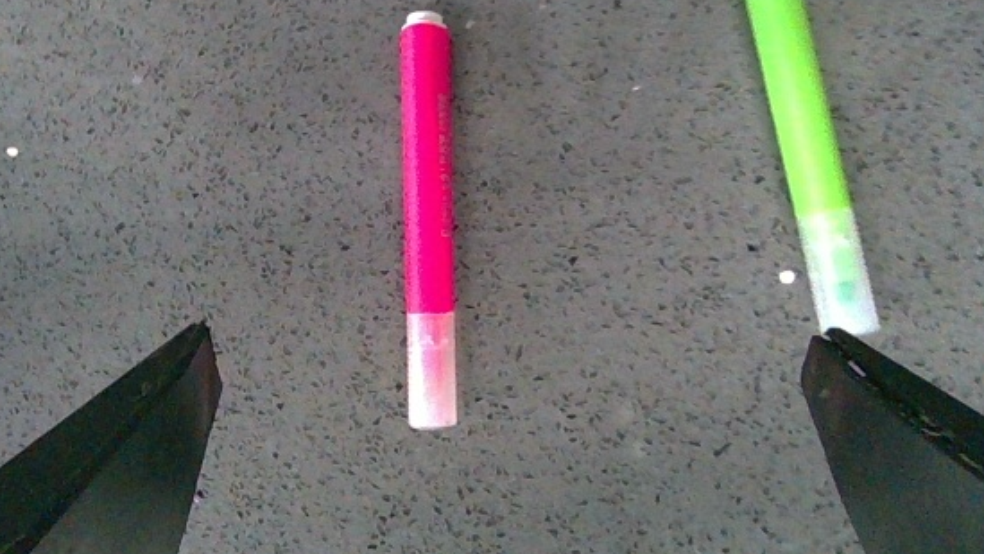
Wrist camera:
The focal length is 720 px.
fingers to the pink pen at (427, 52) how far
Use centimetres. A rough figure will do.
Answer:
14 centimetres
